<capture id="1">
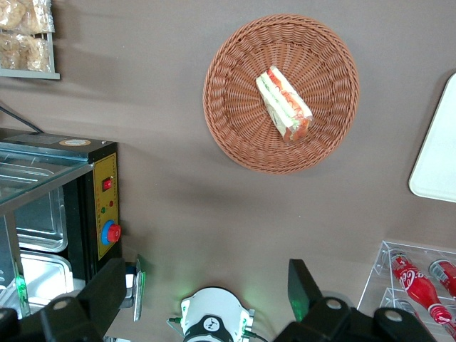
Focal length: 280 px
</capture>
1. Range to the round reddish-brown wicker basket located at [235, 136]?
About 58.8 centimetres
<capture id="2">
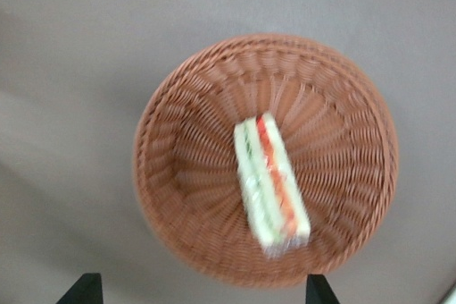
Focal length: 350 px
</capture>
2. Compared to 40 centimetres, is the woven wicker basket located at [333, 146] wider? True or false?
False
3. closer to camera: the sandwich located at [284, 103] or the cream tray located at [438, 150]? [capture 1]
The sandwich
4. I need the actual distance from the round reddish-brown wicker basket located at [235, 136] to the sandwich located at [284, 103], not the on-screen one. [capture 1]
About 14.4 centimetres
